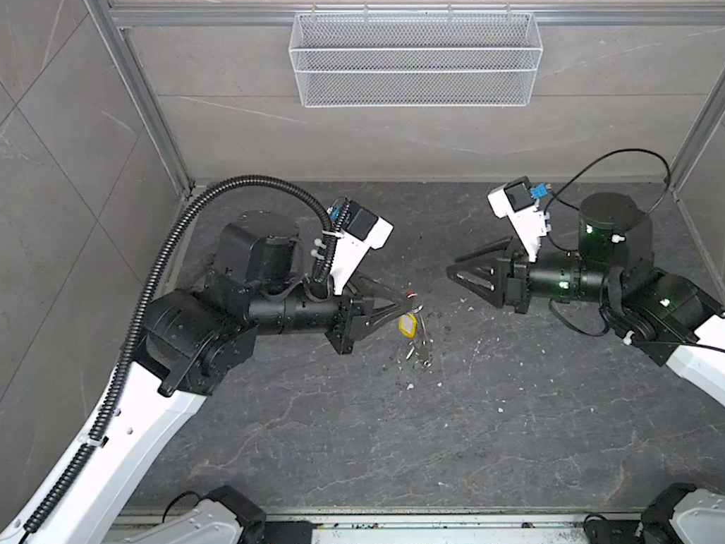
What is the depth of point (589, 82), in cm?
106.7
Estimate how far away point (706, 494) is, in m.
0.636
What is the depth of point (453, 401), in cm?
89.5
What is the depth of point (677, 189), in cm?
127.0
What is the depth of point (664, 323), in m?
0.494
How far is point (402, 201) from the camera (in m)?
1.191
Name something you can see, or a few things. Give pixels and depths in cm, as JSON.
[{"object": "white wire mesh basket", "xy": [447, 65], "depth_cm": 90.0}]
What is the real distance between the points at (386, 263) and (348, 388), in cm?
27.7
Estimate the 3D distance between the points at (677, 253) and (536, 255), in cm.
67.2
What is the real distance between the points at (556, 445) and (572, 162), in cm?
66.4
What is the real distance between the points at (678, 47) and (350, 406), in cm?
91.6
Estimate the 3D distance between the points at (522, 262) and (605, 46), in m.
0.636
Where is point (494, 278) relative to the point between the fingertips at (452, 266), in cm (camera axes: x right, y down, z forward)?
4.5, 1.0, -4.9
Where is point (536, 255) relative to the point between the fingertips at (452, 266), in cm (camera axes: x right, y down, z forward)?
9.3, -1.7, -5.5
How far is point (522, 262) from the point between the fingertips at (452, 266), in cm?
11.0
